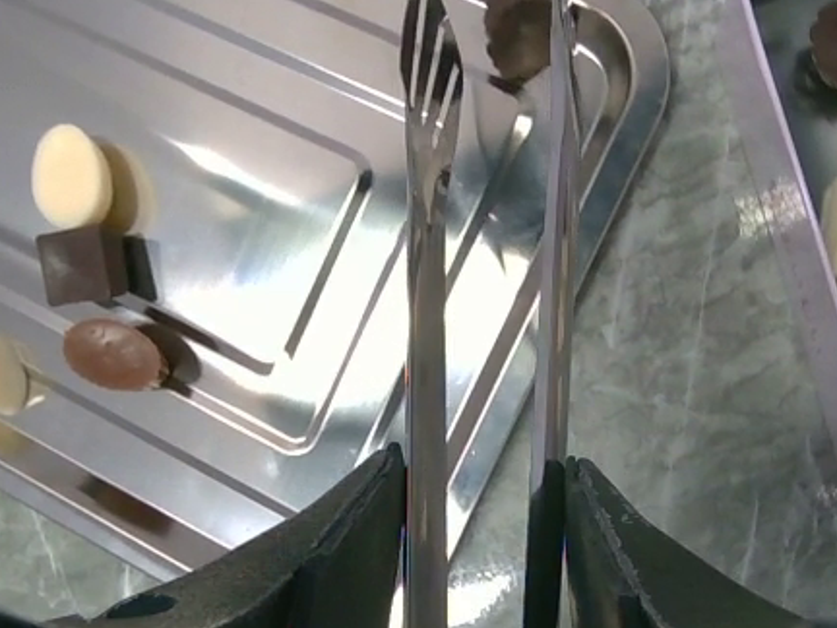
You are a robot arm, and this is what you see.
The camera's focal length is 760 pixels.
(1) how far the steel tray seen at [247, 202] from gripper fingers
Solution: 7.2 in from the fingertips.
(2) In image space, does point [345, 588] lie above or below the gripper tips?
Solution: In the frame, point [345, 588] is below the gripper tips.
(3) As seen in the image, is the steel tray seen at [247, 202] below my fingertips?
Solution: No.
